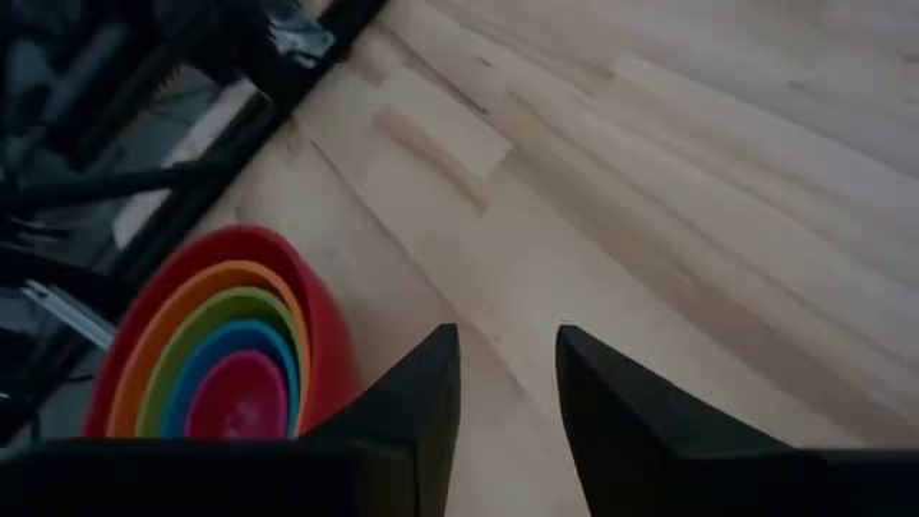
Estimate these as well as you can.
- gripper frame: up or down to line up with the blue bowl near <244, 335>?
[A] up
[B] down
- [B]
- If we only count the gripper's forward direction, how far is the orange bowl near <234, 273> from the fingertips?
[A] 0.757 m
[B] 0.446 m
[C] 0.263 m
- [C]
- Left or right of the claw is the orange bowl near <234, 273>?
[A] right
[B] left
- [B]
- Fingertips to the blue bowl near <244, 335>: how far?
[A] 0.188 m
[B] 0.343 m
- [B]
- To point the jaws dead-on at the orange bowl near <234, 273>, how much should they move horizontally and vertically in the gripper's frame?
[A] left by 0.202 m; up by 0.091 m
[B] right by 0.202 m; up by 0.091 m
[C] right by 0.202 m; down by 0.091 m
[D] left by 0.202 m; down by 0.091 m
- [D]
